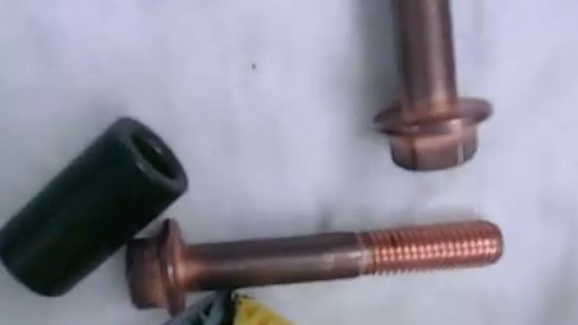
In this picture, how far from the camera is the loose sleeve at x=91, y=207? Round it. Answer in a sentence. Relative to the camera, the loose sleeve at x=91, y=207 sits at a depth of 0.11 m.
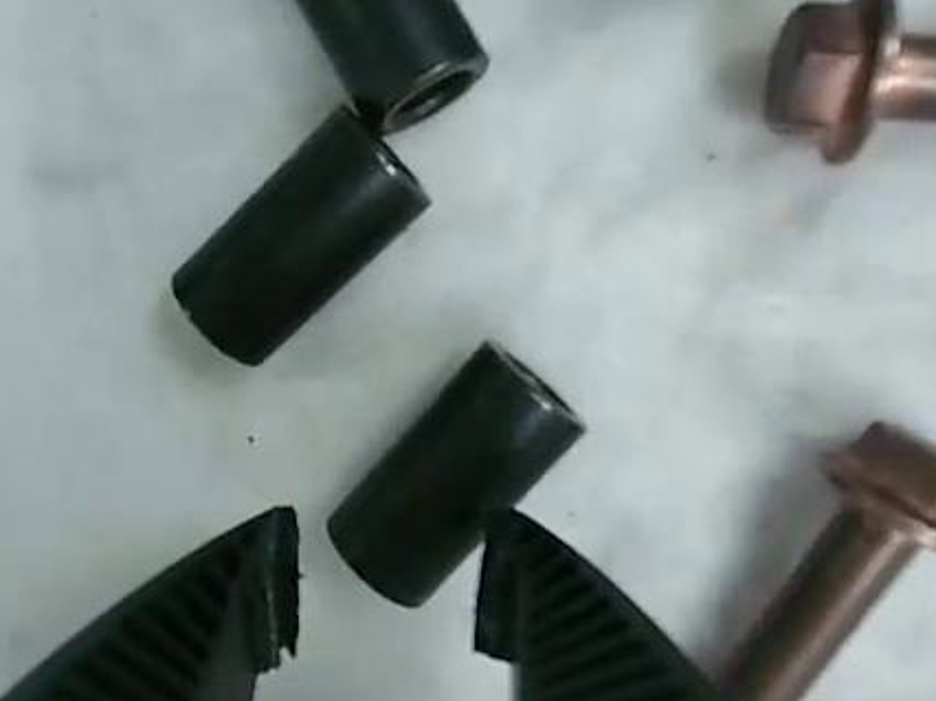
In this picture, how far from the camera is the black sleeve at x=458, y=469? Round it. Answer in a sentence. Relative to the camera, the black sleeve at x=458, y=469 sits at a depth of 0.13 m.
